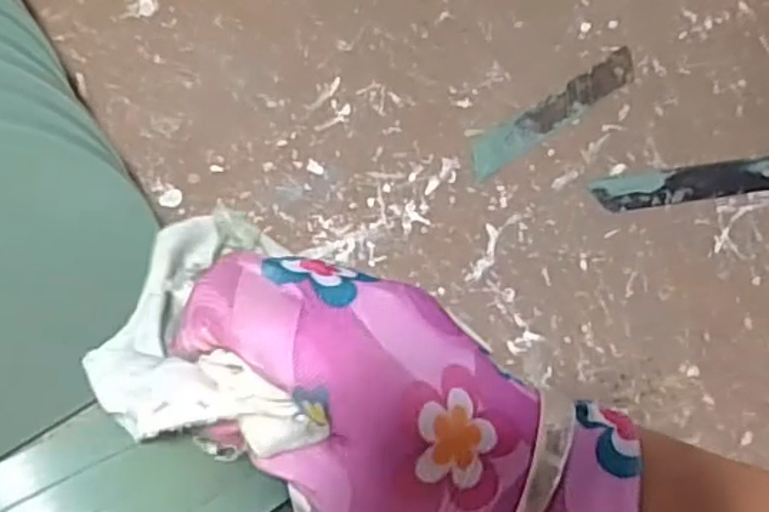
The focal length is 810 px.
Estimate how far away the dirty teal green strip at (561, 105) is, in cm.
39.5
